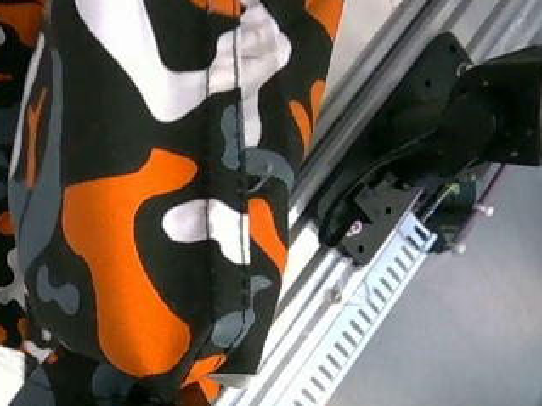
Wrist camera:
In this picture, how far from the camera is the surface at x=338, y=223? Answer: The camera is 51.5 centimetres from the surface at x=338, y=223.
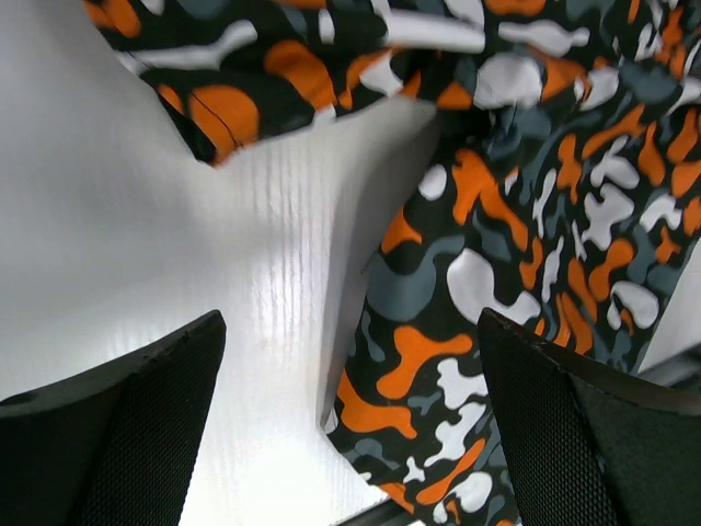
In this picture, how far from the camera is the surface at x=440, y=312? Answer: The camera is 19.8 centimetres from the surface at x=440, y=312.
